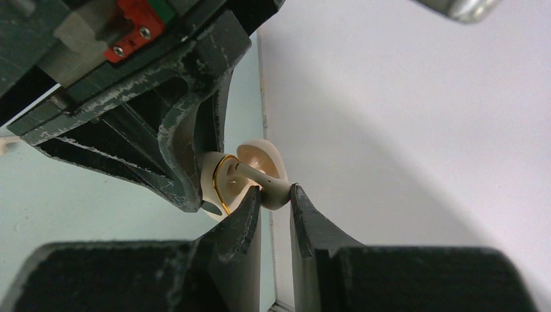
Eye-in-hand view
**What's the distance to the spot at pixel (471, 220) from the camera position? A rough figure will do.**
Roughly 49 cm.

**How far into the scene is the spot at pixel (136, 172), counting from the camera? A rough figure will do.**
Roughly 13 cm.

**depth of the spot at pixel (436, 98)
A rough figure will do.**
Roughly 47 cm.

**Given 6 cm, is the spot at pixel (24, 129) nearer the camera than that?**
Nope.

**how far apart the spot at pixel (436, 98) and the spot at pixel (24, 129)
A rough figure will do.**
Roughly 53 cm.

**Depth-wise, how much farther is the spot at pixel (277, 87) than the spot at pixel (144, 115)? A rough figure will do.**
Roughly 55 cm.

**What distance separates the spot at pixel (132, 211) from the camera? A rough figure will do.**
Roughly 42 cm.

